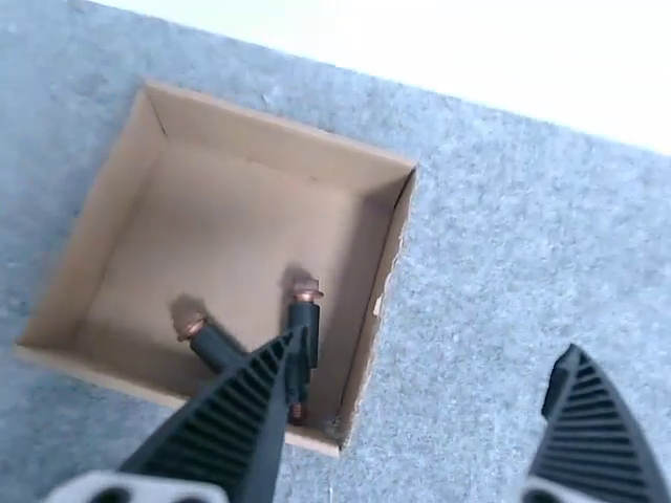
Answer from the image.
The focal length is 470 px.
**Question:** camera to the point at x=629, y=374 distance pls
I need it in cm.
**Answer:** 28.0

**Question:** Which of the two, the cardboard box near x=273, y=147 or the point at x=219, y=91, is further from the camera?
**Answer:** point at x=219, y=91

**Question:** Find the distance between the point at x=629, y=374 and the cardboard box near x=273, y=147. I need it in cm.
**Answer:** 24.7

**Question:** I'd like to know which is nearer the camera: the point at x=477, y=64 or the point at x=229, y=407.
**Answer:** point at x=229, y=407

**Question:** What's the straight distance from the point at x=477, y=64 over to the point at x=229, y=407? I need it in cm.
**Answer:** 27.0

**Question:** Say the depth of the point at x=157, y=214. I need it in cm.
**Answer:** 28.1

